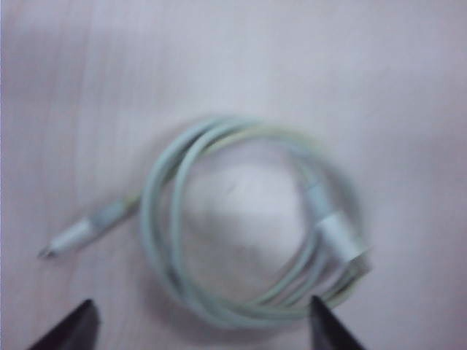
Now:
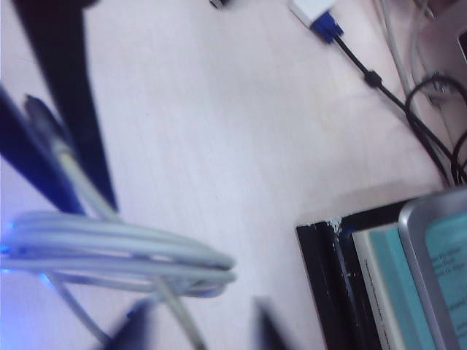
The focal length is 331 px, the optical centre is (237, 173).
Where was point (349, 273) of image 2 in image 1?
out of view
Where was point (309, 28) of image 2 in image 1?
out of view
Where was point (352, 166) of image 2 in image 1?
out of view
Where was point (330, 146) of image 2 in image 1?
out of view
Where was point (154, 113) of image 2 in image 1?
out of view
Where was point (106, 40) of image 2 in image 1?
out of view
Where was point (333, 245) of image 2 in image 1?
out of view
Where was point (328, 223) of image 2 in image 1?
out of view
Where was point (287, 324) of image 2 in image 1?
out of view
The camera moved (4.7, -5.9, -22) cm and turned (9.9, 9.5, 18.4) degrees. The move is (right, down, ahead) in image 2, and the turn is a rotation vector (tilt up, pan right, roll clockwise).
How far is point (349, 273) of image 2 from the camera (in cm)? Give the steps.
Same point in image 1: out of view, so can't triangulate
Depth by eye ≈ 33.9 cm
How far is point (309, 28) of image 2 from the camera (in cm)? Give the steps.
Same point in image 1: out of view, so can't triangulate
Depth by eye ≈ 45.3 cm
